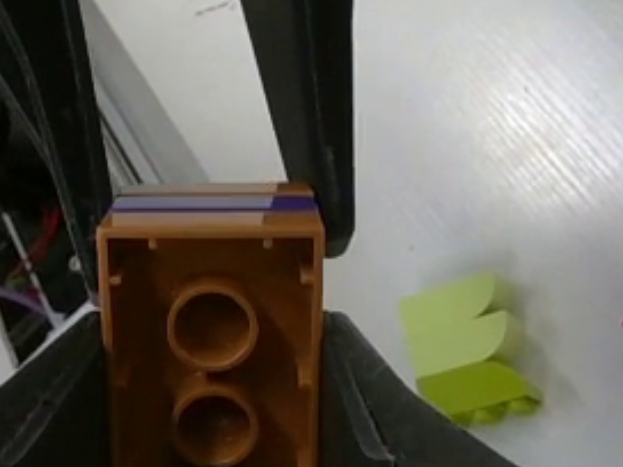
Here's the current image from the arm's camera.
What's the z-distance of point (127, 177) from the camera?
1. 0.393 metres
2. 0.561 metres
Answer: 2
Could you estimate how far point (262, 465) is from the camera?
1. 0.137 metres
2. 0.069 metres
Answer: 1
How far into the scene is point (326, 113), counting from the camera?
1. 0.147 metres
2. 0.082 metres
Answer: 1
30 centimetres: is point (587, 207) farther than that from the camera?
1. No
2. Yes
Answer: 2
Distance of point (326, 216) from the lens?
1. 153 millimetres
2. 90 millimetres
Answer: 1
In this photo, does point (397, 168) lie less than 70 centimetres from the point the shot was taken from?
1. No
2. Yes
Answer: 2
